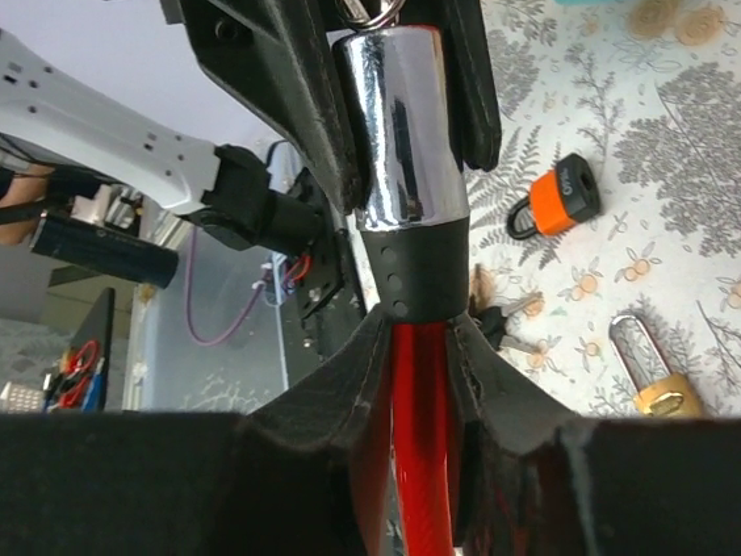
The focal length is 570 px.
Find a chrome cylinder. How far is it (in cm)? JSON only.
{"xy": [392, 57], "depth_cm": 10.8}
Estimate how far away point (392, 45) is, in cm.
10.8
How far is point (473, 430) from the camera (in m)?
0.069
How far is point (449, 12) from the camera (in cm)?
11.7
